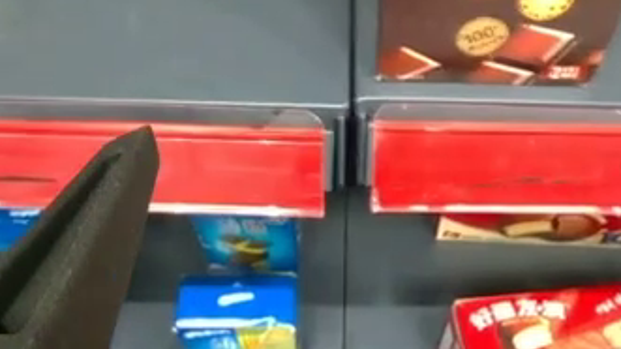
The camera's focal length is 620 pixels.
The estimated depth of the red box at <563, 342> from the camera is forty-nine centimetres.
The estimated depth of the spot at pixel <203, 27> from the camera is twenty-eight centimetres.
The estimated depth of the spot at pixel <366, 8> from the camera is twenty-eight centimetres.
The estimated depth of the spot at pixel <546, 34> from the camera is twenty-three centimetres.
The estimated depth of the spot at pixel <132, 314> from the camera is sixty-five centimetres.
